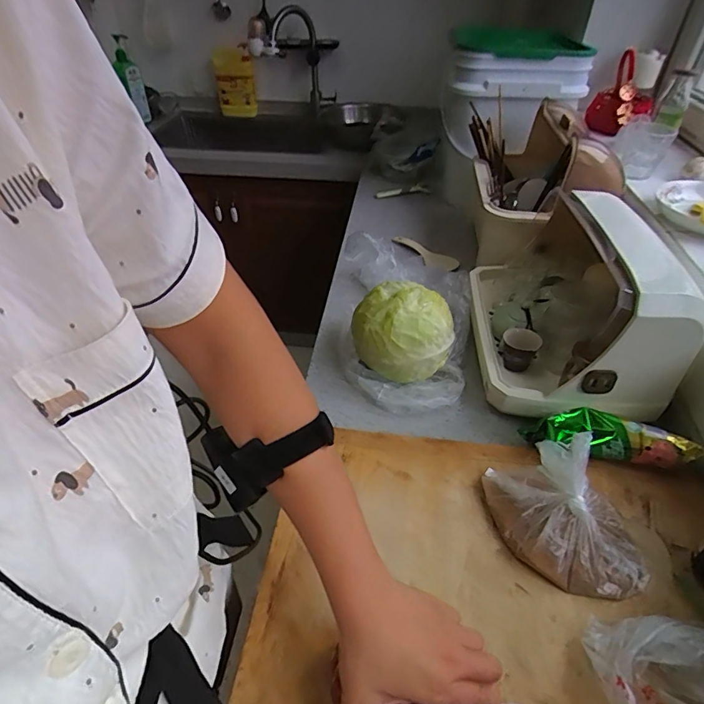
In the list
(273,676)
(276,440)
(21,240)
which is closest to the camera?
(21,240)

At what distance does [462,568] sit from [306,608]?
0.171 metres

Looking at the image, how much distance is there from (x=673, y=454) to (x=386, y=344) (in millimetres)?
378

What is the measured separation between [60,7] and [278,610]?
490 millimetres

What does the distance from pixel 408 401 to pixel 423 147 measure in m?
0.830

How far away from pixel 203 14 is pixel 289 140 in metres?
0.489

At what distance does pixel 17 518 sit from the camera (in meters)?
0.186

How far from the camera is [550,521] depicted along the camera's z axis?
49.8 centimetres

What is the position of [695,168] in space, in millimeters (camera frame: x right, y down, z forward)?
(665, -356, 889)

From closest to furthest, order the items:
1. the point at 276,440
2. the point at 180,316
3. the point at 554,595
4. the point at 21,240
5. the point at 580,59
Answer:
the point at 21,240, the point at 180,316, the point at 276,440, the point at 554,595, the point at 580,59

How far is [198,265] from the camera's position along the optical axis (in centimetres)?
29.1

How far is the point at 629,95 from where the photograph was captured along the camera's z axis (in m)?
1.008

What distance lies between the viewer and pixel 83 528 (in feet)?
0.766

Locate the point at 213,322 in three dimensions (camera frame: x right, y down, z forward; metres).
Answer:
(-0.097, -0.021, 0.321)

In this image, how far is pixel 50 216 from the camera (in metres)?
0.197

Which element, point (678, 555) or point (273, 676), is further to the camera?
point (678, 555)

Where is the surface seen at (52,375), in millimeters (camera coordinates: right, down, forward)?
(-138, 11, 211)

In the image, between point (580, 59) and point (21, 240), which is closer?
point (21, 240)

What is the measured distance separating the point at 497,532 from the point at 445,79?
0.969 meters

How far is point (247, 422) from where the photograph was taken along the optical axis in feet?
1.097

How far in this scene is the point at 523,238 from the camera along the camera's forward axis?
2.882 ft

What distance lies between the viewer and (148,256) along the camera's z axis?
0.255 m

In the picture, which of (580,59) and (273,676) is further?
(580,59)
